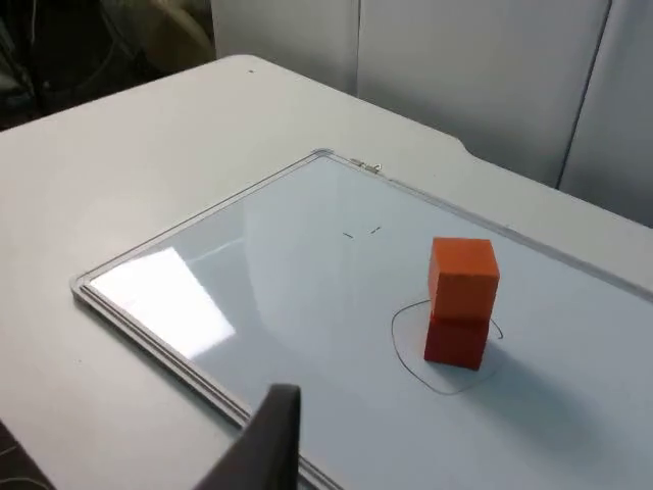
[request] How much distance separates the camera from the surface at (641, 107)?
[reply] 756 mm.
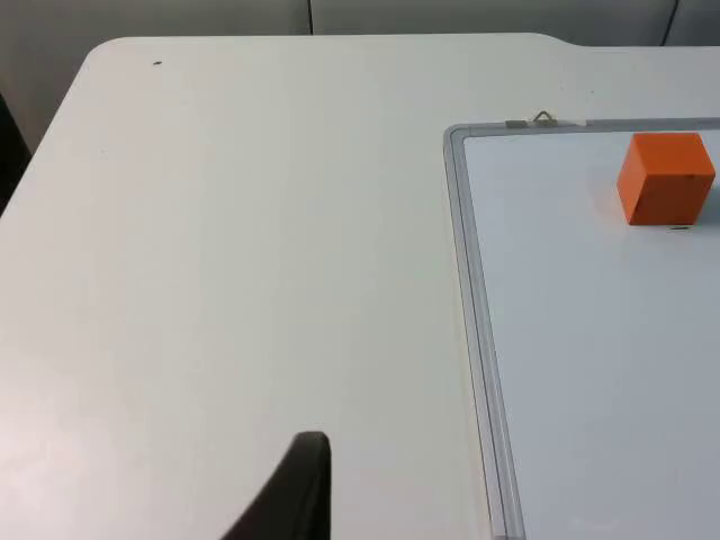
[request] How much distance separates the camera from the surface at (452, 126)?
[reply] 633 mm.
